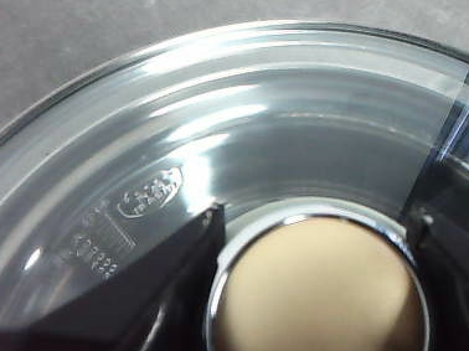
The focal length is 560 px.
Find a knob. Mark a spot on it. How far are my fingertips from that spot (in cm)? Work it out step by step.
Where the fingertips would meet: at (316, 221), depth ~ 13.3 cm
Knob: at (319, 311), depth ~ 9.8 cm
Ahead = object depth - fingertip depth = 9.8 - 13.3 = -3.5 cm
Right of the fingertips ~ 0.1 cm
Down from the fingertips ~ 0.9 cm
Straight-line distance = sqrt(ahead**2 + right**2 + down**2) = sqrt((-3.5)**2 + 0.1**2 + 0.9**2) = 3.6 cm
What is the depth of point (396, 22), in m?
0.410
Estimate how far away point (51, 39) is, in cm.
39.0
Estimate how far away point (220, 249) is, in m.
0.119
